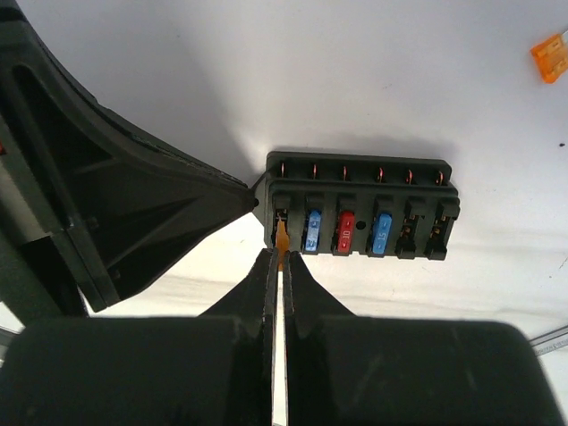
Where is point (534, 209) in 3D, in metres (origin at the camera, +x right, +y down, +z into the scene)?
(0.147, -0.002, 0.202)

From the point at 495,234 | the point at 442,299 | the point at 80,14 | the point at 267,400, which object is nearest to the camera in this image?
the point at 267,400

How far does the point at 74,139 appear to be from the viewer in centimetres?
10.4

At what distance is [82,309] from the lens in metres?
0.131

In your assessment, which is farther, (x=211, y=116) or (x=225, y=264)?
(x=225, y=264)

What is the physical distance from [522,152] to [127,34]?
0.680 ft

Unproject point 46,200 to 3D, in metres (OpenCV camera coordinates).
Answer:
(-0.066, -0.003, 0.097)

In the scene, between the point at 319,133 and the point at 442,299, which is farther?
the point at 442,299

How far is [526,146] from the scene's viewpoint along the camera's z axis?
184 mm

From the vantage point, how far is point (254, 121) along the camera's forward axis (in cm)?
17.8

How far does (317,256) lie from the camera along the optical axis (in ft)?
0.713

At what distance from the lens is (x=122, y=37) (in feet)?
0.525

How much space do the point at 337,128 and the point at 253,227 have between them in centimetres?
7.4

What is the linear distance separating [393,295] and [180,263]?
0.140m

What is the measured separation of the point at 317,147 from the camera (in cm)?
18.5

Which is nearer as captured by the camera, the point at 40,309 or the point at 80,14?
the point at 40,309

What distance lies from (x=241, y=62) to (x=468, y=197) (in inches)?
5.65

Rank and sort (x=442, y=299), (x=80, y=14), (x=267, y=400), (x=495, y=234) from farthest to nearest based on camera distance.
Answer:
(x=442, y=299)
(x=495, y=234)
(x=80, y=14)
(x=267, y=400)

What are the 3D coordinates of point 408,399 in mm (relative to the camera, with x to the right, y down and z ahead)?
(10, 16, 29)

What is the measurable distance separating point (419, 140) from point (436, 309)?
12.3 centimetres

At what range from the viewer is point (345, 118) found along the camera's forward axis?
177 millimetres

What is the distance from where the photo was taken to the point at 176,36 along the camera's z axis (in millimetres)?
160

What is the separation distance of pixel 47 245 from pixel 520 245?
244mm
